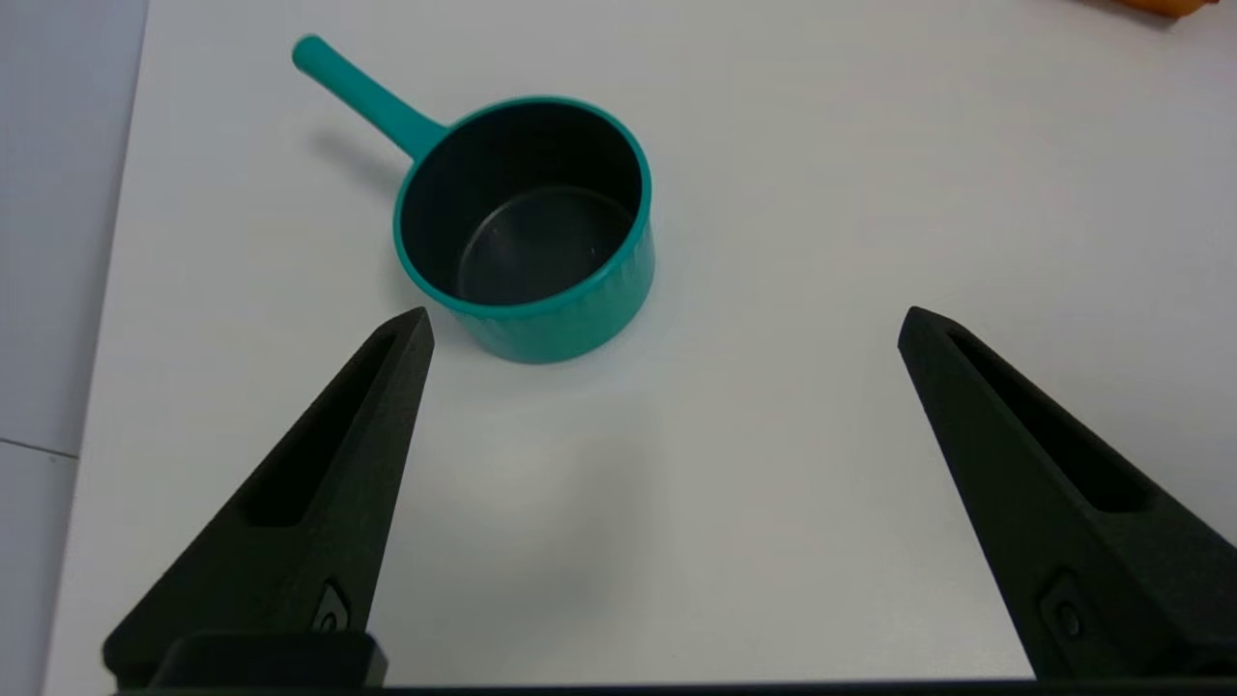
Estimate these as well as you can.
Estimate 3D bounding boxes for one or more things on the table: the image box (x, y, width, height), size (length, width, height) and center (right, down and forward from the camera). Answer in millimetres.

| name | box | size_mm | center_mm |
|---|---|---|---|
| teal saucepan | [293, 36, 361, 326] | [179, 113, 73] | [-55, -79, 305] |

